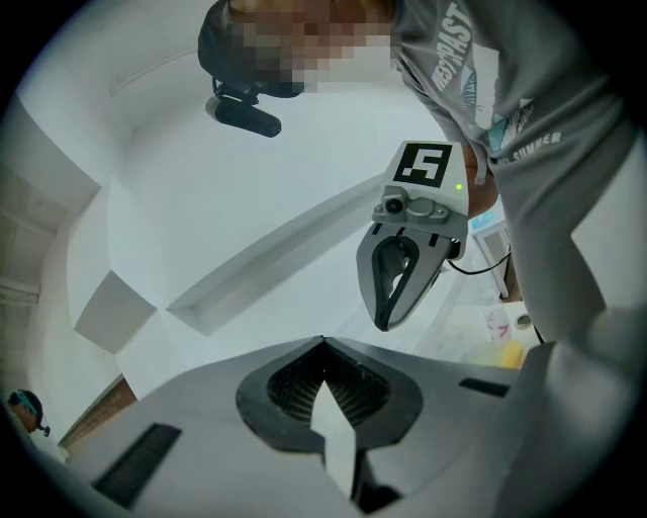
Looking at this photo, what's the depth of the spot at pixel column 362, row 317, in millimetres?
about 613 millimetres
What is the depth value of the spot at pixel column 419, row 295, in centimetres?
about 11.2 centimetres
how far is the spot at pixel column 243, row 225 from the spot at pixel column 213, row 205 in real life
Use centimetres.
about 12.4 centimetres
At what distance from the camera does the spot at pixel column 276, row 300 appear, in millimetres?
about 565 millimetres
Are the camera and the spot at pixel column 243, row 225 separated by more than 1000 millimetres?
no
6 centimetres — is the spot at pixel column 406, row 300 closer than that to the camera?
no
